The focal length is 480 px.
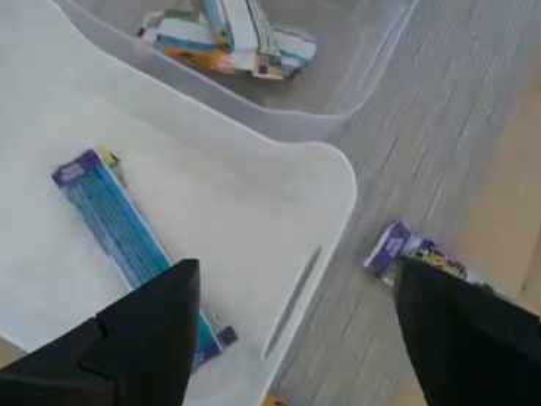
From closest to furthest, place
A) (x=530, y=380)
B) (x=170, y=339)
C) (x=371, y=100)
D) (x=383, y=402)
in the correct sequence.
(x=530, y=380), (x=170, y=339), (x=383, y=402), (x=371, y=100)

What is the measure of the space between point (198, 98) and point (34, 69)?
0.318 feet

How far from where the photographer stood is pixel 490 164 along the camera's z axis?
1.125ft

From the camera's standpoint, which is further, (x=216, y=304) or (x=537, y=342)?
(x=216, y=304)

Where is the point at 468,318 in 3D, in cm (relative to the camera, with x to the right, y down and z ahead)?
(3.0, 1.8, 7.5)

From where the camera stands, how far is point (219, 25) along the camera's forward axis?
0.292 metres

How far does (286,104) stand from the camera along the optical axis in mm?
320

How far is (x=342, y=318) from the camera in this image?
0.960ft

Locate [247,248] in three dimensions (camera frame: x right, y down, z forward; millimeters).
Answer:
(-15, 28, 288)

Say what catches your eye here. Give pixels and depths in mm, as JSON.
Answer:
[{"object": "blue bar", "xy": [118, 226], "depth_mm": 257}]

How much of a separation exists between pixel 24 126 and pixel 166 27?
0.107 meters

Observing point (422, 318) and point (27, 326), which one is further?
point (27, 326)

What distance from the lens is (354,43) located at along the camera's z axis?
34.3 cm

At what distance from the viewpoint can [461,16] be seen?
0.372 metres

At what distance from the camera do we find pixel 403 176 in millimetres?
326

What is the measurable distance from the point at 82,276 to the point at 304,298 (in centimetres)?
13.0

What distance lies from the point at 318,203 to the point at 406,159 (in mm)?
102

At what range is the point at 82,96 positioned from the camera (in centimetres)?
28.3
